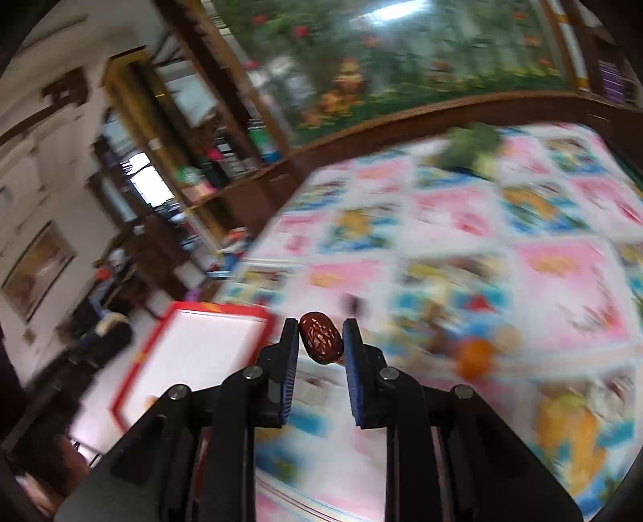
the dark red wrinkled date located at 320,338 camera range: 11.2 cm
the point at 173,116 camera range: 159.4 cm
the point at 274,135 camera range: 130.2 cm
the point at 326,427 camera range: 17.7 cm
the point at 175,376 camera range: 28.9 cm
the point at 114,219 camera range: 319.2 cm
